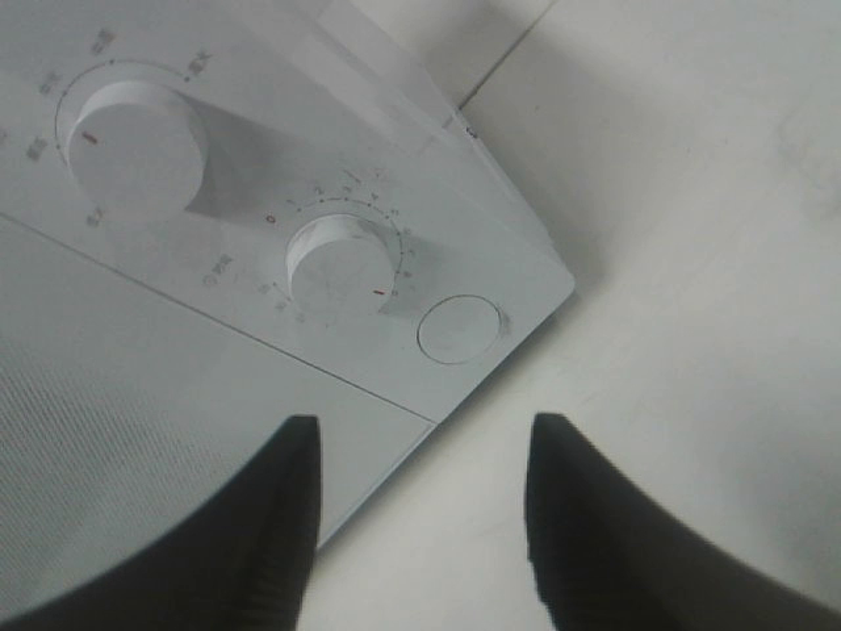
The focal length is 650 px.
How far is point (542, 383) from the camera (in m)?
0.28
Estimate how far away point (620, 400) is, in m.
0.25
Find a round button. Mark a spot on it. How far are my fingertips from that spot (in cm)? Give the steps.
Where the fingertips would meet: pixel (422, 461), depth ≈ 12.0 cm
Round button: pixel (138, 138), depth ≈ 18.6 cm
Ahead = object depth - fingertip depth = 18.6 - 12.0 = 6.6 cm
Right of the fingertips ≈ -8.0 cm
Down from the fingertips ≈ -7.4 cm
Total distance = √(ahead² + right² + down²) = √(6.6² + (-8.0)² + (-7.4)²) = 12.7 cm
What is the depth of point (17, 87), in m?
0.19
